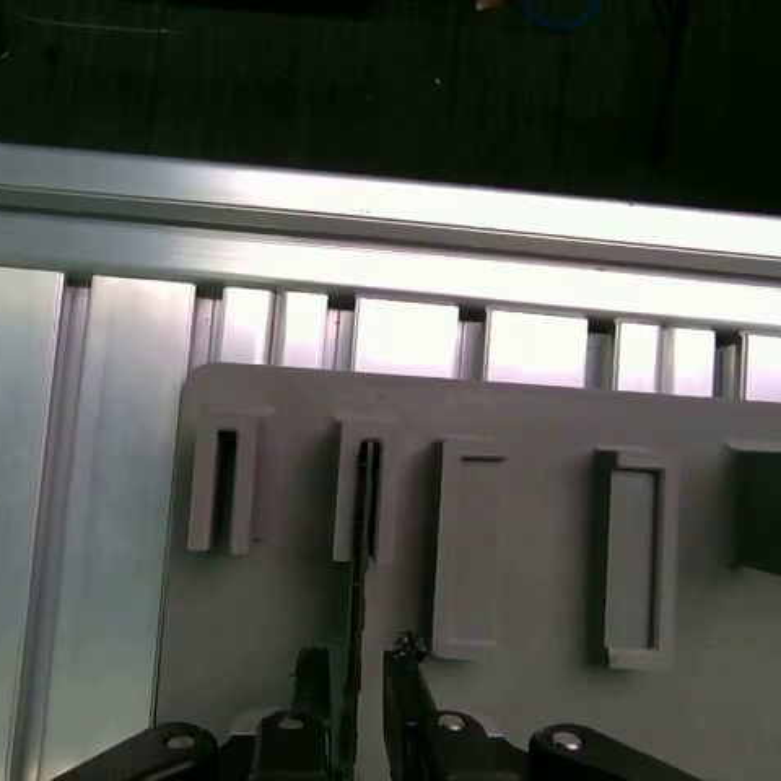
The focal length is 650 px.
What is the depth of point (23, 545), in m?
0.19
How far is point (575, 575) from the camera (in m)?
0.18
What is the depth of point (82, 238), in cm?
19.2
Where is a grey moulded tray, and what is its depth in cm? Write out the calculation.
Pixel: (609, 562)
Opposite edges: (496, 724), (520, 386)
Size in the image = √((520 − 496)² + (724 − 386)²) = 339 px
Real size ≈ 9.6 cm
Depth = focal length × real size ÷ size in the image = 650 × 9.6 ÷ 339 = 18.4 cm
